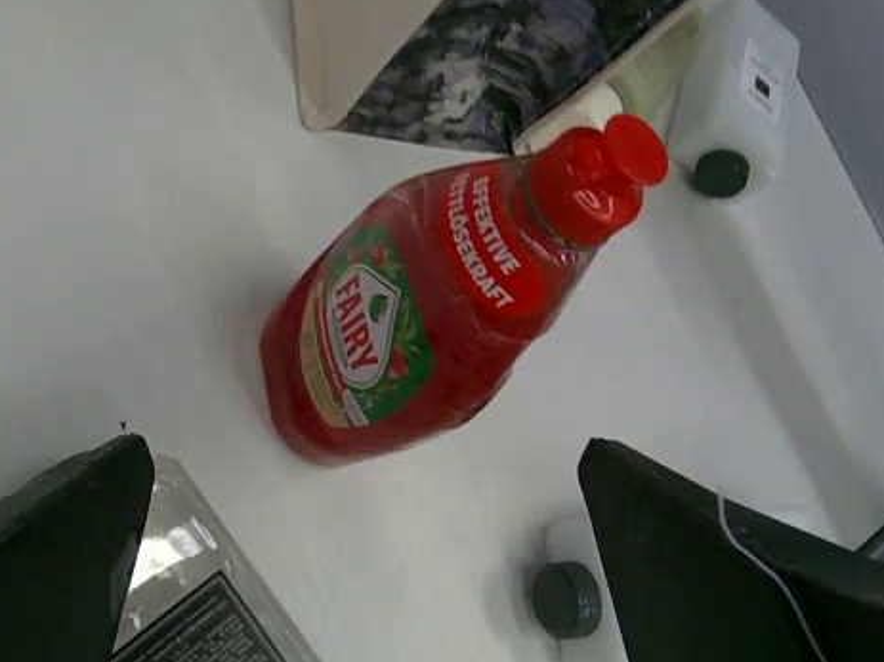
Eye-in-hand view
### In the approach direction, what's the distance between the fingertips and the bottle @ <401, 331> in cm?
8.6

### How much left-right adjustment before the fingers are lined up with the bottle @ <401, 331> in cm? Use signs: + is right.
0.8

